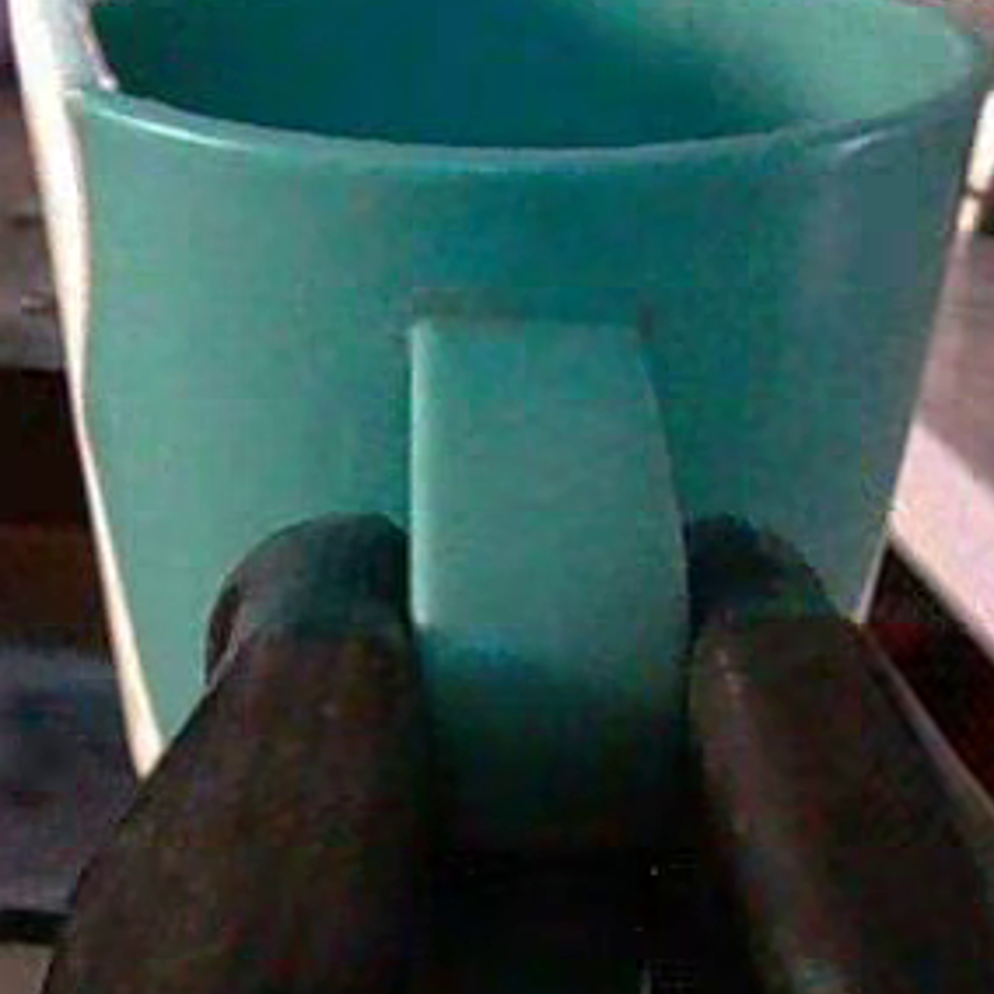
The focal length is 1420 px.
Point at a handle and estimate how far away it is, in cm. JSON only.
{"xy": [547, 533], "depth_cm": 7.8}
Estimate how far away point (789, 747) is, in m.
0.07
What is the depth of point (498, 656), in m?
0.07
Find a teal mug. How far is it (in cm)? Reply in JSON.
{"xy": [533, 253], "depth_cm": 8.7}
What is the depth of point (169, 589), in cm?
12.3
